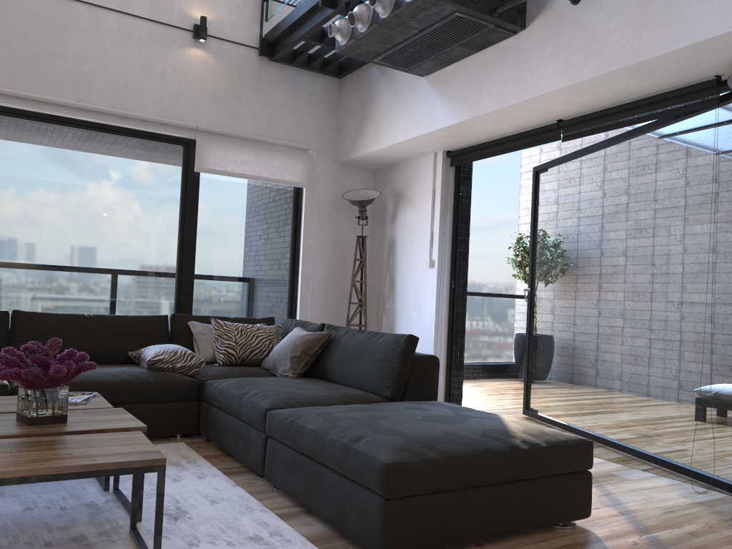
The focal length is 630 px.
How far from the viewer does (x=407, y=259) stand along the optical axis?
17.2 ft

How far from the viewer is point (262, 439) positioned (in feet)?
9.50

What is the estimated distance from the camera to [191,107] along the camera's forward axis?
490cm

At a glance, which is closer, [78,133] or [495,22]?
[495,22]

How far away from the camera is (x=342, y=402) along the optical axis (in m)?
3.14

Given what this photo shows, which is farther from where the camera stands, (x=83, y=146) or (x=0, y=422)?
(x=83, y=146)

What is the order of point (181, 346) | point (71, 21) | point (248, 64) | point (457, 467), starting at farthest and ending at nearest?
point (248, 64)
point (71, 21)
point (181, 346)
point (457, 467)

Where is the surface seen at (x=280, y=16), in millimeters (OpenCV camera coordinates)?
(-713, -2237, 5287)

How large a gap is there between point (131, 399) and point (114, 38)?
2.71 metres

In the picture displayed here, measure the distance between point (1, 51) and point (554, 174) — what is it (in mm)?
4045

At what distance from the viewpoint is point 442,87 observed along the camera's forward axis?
4.32 meters

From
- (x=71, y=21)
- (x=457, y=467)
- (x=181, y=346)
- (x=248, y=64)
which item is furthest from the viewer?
(x=248, y=64)

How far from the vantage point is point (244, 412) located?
10.2ft

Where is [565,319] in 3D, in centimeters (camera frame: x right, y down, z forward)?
(148, 26, 471)

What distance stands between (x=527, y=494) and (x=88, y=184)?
12.4 feet

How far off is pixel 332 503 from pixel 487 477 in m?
0.57

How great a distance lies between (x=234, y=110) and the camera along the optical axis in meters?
5.08

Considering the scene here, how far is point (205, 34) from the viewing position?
4840 mm

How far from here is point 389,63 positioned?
14.0 feet

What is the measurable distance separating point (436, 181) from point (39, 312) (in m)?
2.95

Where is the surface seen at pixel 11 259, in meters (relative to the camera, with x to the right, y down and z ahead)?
(-2.43, -0.17, 4.35)

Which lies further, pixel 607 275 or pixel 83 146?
pixel 83 146

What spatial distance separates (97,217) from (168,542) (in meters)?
3.13
